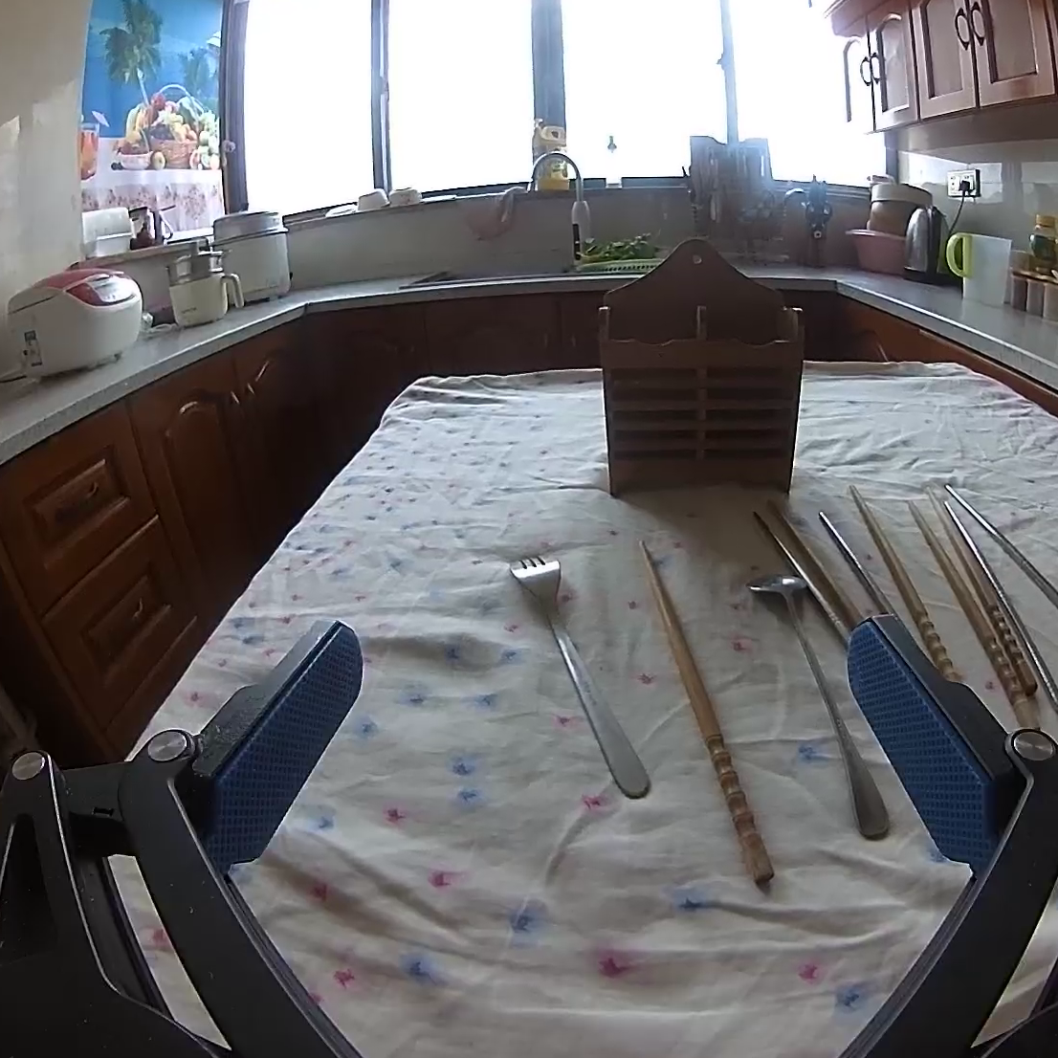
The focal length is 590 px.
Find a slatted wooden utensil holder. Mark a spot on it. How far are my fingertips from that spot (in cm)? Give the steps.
Where the fingertips would meet: at (599, 606), depth ≈ 13.1 cm
Slatted wooden utensil holder: at (701, 348), depth ≈ 40.5 cm
Ahead = object depth - fingertip depth = 40.5 - 13.1 = 27.4 cm
Right of the fingertips ≈ 7.1 cm
Down from the fingertips ≈ -10.7 cm
Distance = sqrt(ahead^2 + right^2 + down^2) = sqrt(27.4^2 + 7.1^2 + (-10.7)^2) = 30.3 cm
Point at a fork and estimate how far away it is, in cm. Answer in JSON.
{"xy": [541, 577], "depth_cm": 32.8}
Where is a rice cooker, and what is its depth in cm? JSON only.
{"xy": [100, 309], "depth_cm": 84.8}
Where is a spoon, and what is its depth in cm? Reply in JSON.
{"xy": [870, 814], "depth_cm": 17.9}
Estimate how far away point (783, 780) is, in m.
0.203
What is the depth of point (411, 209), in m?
1.869
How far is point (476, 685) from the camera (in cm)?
26.2
